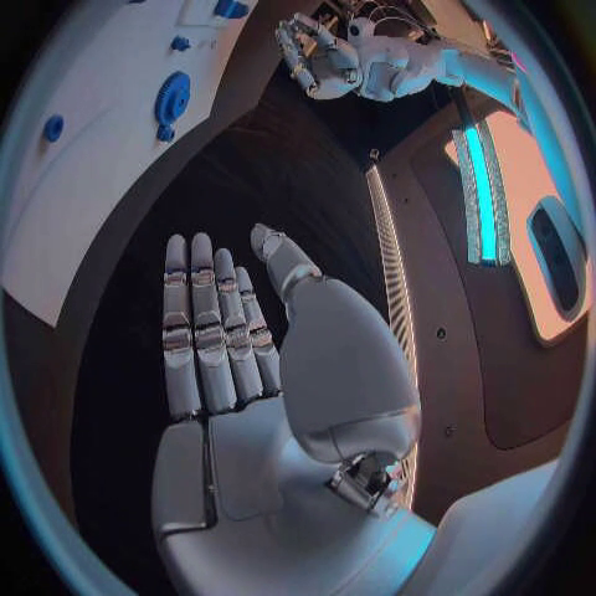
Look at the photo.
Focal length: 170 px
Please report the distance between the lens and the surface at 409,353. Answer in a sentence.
The camera depth at the surface at 409,353 is 1.34 meters.
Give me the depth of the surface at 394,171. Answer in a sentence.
The estimated depth of the surface at 394,171 from the camera is 1.93 meters.
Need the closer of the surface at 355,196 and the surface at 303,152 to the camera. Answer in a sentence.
Of the surface at 355,196 and the surface at 303,152, nearest the camera position is the surface at 303,152.
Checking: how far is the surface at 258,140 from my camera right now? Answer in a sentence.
The range from the camera to the surface at 258,140 is 1.07 meters.
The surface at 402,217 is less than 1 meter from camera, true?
no
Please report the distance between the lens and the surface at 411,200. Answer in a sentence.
The estimated depth of the surface at 411,200 from the camera is 1.65 meters.
